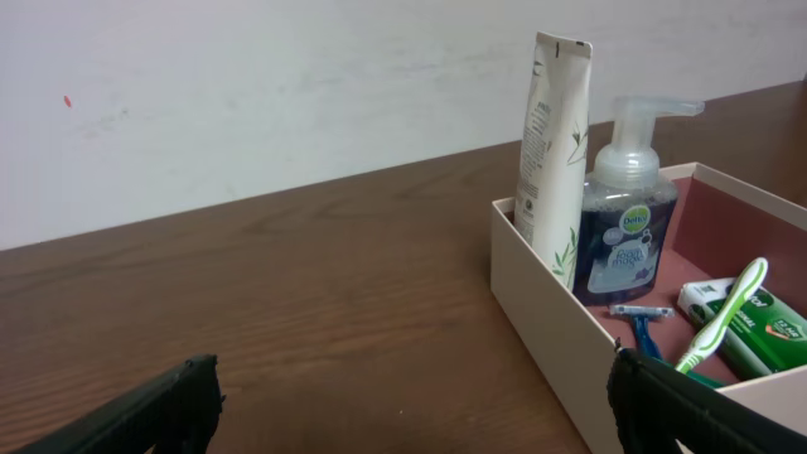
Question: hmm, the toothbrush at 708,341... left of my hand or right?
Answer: right

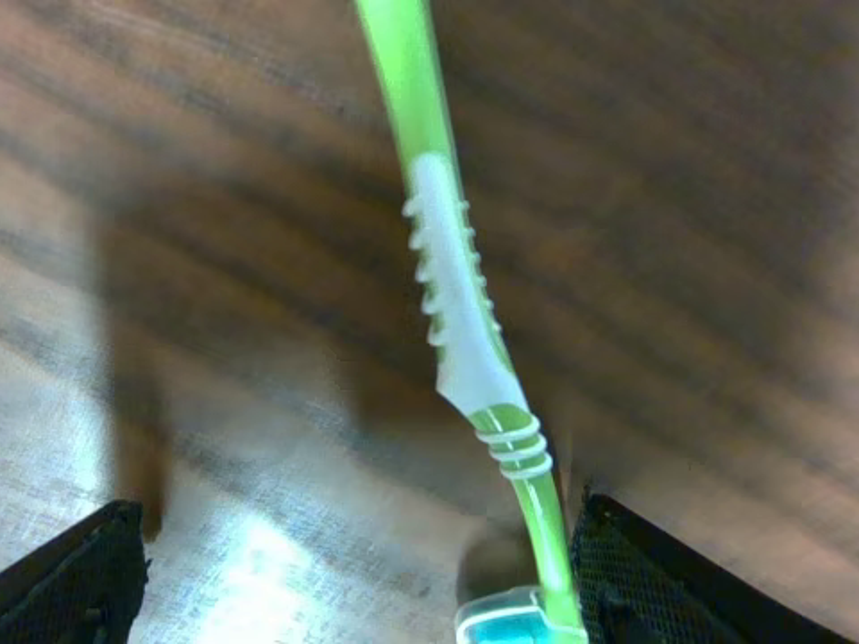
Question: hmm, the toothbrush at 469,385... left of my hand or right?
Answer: right

